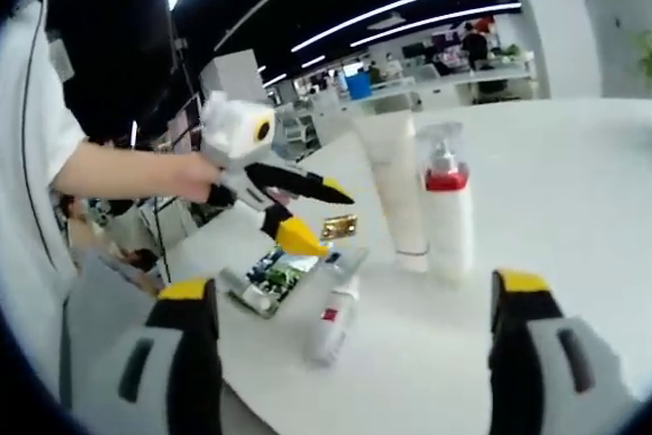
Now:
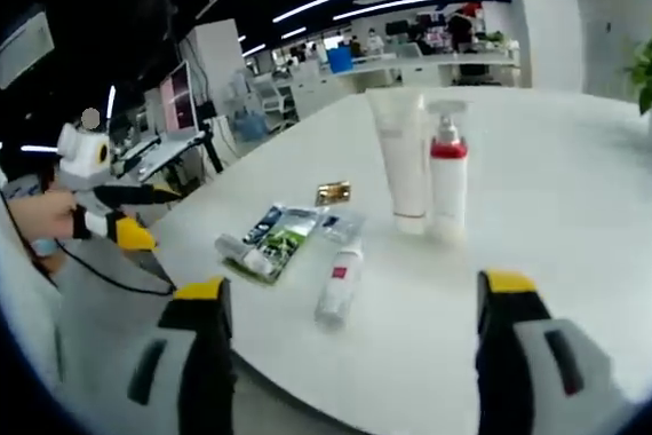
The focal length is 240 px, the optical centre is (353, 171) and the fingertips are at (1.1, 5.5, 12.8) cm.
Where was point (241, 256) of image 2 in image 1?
[241, 291]
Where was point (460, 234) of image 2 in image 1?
[466, 270]
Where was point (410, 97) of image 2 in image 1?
[397, 124]
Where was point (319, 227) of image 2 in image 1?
[321, 263]
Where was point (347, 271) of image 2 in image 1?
[338, 314]
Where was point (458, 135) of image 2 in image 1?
[455, 162]
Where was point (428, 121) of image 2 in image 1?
[419, 150]
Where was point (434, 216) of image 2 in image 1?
[435, 253]
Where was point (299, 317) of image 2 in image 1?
[292, 354]
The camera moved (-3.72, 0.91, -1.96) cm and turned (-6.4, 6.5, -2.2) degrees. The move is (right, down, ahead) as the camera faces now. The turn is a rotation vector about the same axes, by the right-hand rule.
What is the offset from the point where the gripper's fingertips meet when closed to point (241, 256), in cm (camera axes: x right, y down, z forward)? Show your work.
Same point in image 1: (241, 291)
Lens distortion: too large to triangulate
Estimated depth ≈ 28.5 cm
Right of the camera ≈ -15.1 cm
Down from the camera ≈ 11.6 cm
Offset = (right, down, depth) − fingertips = (-15.1, 11.6, 28.5) − (1.1, 5.5, 12.8) = (-16.2, 6.1, 15.7) cm
Between the fingers? no
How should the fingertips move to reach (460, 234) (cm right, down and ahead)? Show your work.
Same point in image 1: (466, 270)
Lens distortion: too large to triangulate
Estimated depth ≈ 26.6 cm
Right of the camera ≈ 13.2 cm
Down from the camera ≈ 7.7 cm
Offset = (right, down, depth) − fingertips = (13.2, 7.7, 26.6) − (1.1, 5.5, 12.8) = (12.1, 2.2, 13.8) cm
Between the fingers? no
